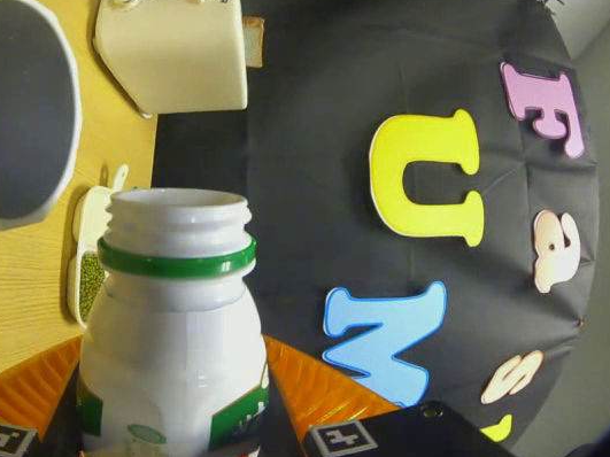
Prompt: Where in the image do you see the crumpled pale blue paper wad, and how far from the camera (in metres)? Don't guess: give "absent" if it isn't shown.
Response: absent

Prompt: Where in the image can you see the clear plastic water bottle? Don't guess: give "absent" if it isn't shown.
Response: absent

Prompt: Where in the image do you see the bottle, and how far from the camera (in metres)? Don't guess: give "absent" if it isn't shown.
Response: (174, 349), 0.083m

